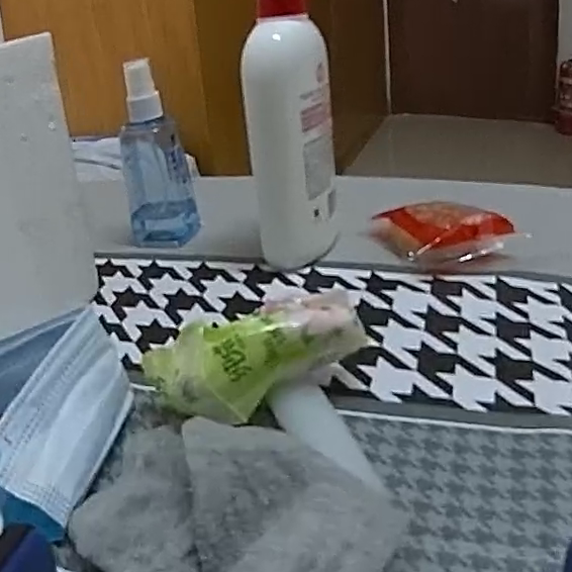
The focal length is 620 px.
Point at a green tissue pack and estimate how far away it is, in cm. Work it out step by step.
Location: (258, 353)
Edges: (162, 407), (342, 291)
Apparent span = sqrt((342 - 162)**2 + (407 - 291)**2) = 214 px
True span ~ 8.6 cm
Depth = focal length * true span / apparent span = 620 * 8.6 / 214 = 24.9 cm
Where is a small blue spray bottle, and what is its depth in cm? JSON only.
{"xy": [157, 171], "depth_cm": 38.6}
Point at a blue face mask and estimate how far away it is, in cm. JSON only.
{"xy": [56, 434], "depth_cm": 21.9}
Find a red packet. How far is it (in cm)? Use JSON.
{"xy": [440, 231], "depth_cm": 34.4}
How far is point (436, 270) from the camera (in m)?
0.351
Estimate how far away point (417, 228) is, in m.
0.357
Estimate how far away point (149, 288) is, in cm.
36.3
